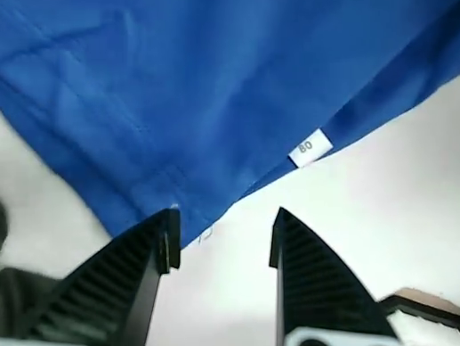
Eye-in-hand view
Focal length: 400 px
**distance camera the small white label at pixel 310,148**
About 15.7 centimeters.

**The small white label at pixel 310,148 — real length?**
1.6 centimeters or so.

